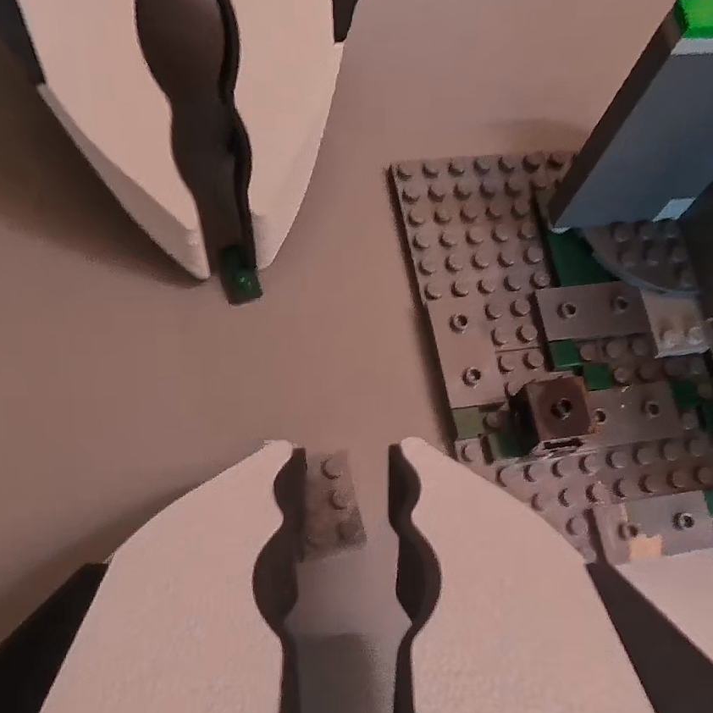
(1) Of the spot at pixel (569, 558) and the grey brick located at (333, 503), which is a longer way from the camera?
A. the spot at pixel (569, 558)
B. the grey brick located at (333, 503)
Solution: B.
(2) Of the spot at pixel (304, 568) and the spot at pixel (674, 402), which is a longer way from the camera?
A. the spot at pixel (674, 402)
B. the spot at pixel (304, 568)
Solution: A.
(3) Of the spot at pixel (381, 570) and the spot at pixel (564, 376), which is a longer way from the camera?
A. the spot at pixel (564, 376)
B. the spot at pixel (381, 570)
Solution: A.
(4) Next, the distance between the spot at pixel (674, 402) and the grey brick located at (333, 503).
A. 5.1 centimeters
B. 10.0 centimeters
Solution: B.
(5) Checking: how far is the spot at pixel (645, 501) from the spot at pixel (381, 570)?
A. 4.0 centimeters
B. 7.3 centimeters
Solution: B.
